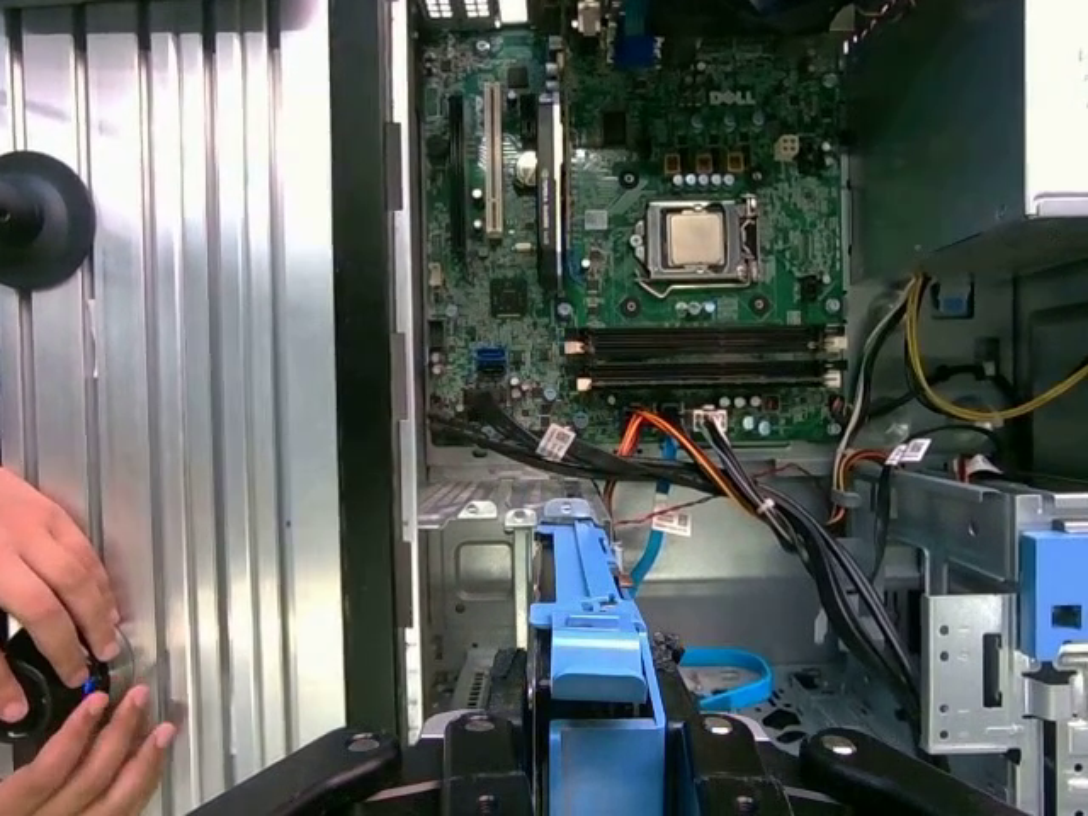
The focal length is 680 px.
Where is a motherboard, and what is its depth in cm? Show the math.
Position in the image: (633, 199)
Edge pixels: (425, 237), (842, 237)
Apparent span = 842 - 425 = 417 px
Actual span ≈ 24.4 cm
Distance = focal length * actual span / apparent span = 680 * 24.4 / 417 = 39.8 cm
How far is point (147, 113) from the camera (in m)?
0.41
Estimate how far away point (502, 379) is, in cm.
39.4
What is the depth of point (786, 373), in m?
0.39
